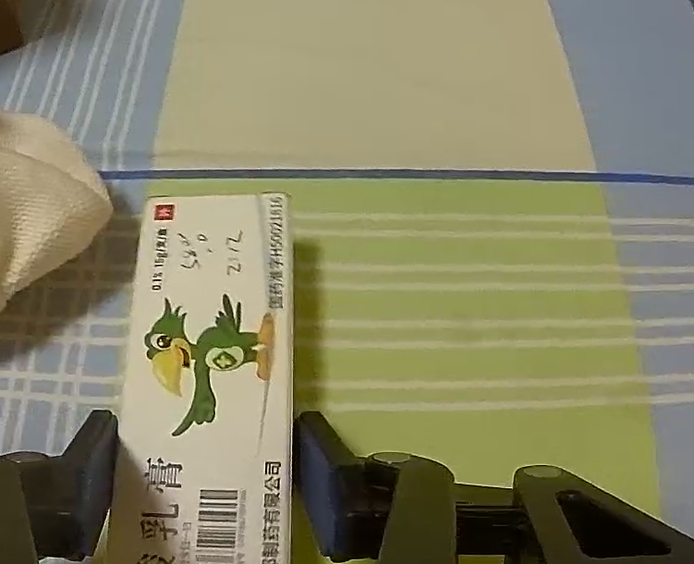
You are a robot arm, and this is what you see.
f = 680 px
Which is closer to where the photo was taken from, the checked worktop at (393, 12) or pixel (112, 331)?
pixel (112, 331)
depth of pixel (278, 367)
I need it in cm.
13.3 centimetres
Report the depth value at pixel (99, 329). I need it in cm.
18.3 centimetres
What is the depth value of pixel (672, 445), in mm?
174 millimetres
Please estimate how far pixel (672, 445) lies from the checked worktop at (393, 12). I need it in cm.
17.8 centimetres
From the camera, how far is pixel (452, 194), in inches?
8.3 inches
